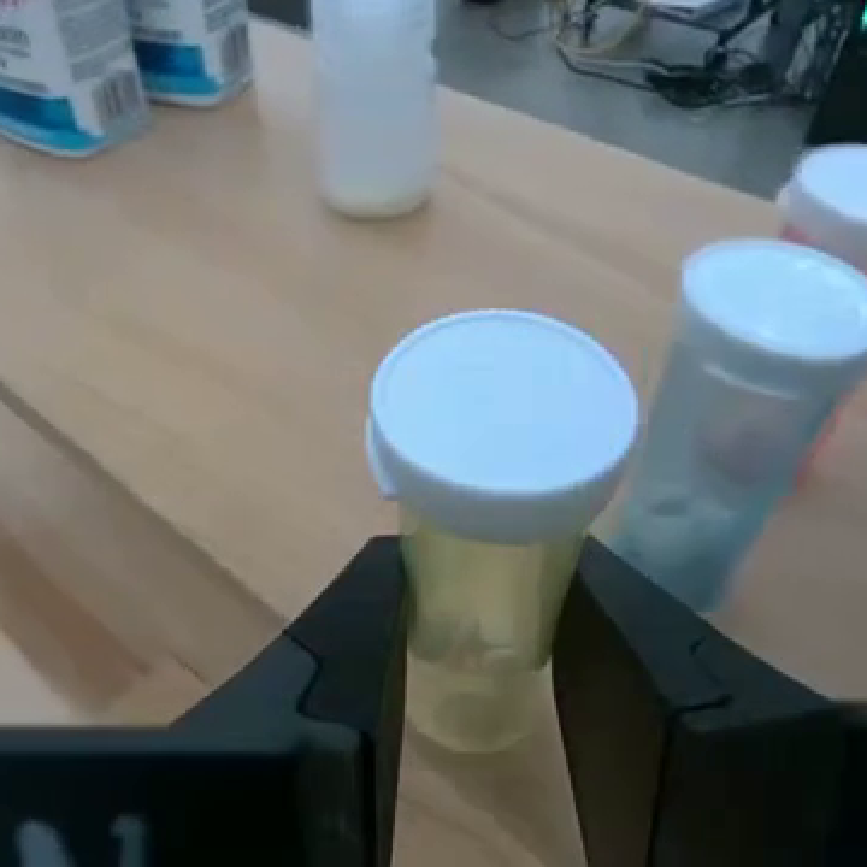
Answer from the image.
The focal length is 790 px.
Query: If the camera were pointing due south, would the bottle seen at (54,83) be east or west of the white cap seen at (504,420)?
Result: east
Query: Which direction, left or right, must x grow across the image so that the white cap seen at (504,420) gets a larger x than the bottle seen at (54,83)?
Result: right
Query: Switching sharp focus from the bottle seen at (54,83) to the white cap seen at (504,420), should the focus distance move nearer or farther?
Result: nearer
